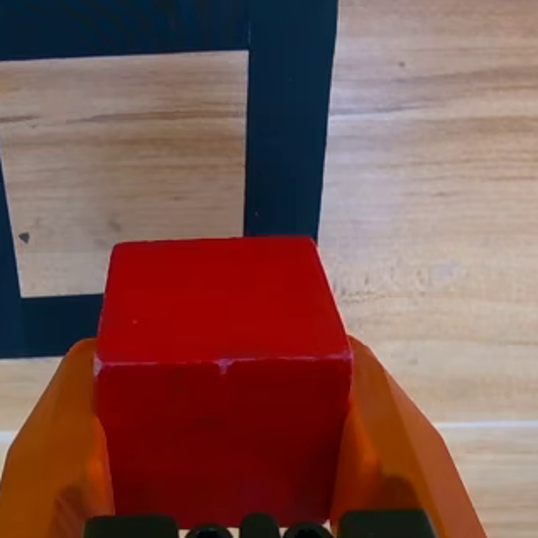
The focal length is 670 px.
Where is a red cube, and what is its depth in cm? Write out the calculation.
Position in the image: (220, 352)
Edges: (95, 384), (348, 380)
Apparent span = sqrt((348 - 95)**2 + (384 - 380)**2) = 253 px
Real span ~ 4.0 cm
Distance from the camera = focal length * real span / apparent span = 670 * 4.0 / 253 = 10.6 cm
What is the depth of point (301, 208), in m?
0.174
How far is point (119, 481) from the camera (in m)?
0.117
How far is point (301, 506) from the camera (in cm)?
12.1
